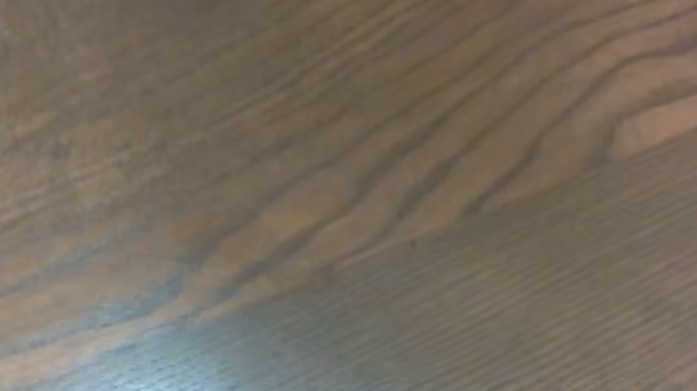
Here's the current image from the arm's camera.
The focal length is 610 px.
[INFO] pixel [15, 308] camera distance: 26.6 cm
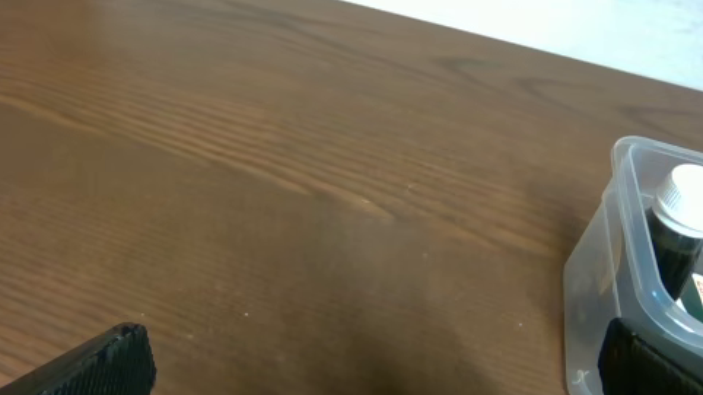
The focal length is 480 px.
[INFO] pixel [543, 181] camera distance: 37.8 cm
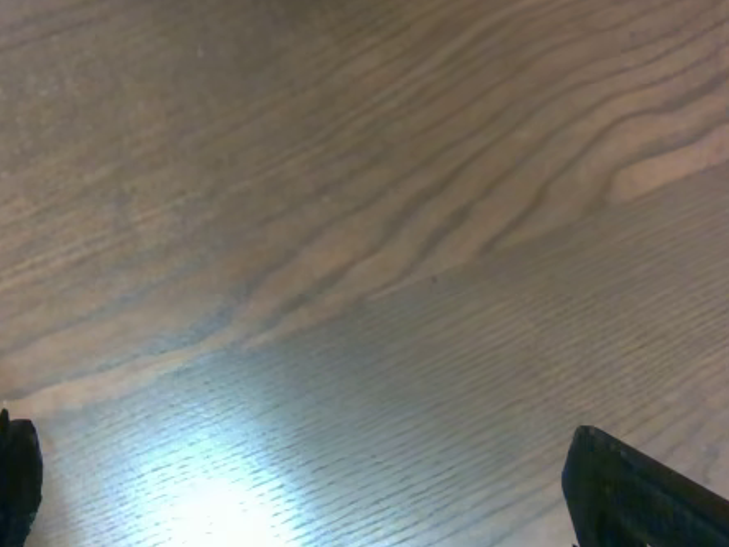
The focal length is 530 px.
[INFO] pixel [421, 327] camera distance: 30.3 cm
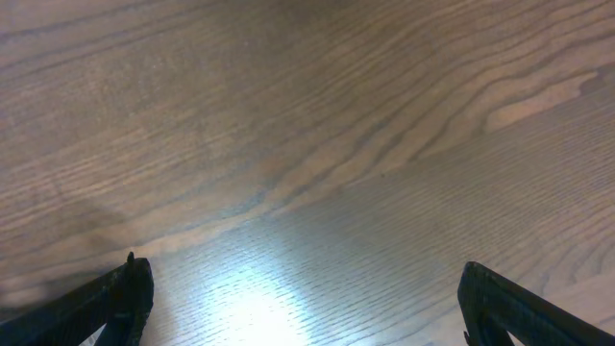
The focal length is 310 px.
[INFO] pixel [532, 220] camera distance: 30.6 cm
